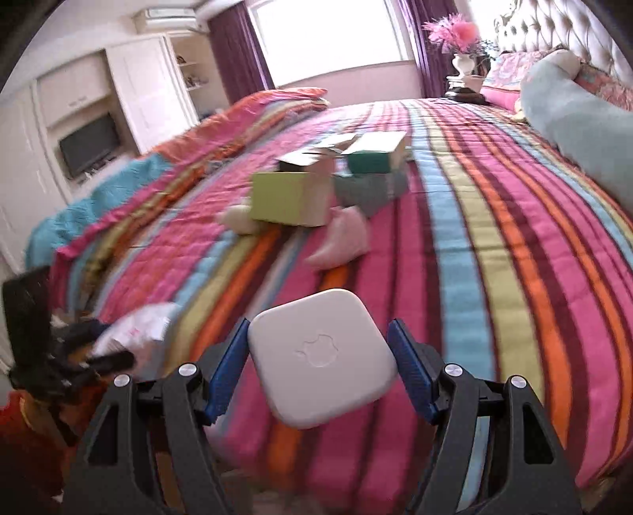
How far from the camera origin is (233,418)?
0.445 feet

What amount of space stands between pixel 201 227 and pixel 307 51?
114.64 inches

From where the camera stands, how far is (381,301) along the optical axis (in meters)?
0.176

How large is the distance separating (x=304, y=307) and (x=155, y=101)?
2716 mm

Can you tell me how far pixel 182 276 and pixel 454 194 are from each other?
0.353 meters

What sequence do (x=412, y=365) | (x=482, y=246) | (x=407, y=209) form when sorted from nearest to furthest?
(x=412, y=365)
(x=482, y=246)
(x=407, y=209)

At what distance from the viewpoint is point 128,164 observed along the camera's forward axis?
53.3 centimetres

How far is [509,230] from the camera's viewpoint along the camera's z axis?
186mm

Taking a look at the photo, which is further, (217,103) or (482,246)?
(217,103)

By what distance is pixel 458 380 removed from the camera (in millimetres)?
65

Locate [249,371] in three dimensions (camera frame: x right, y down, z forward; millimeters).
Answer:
(-52, 81, 159)

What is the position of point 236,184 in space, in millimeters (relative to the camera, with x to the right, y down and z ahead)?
(-188, -170, 505)

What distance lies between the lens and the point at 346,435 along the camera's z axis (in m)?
0.113

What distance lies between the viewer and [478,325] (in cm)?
13.4

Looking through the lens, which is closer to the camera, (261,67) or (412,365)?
(412,365)

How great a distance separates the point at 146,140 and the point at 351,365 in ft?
8.360

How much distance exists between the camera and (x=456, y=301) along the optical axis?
0.154m

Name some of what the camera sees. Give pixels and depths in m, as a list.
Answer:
- bed [494, 237]: 0.187 m
- white case [323, 356]: 0.096 m
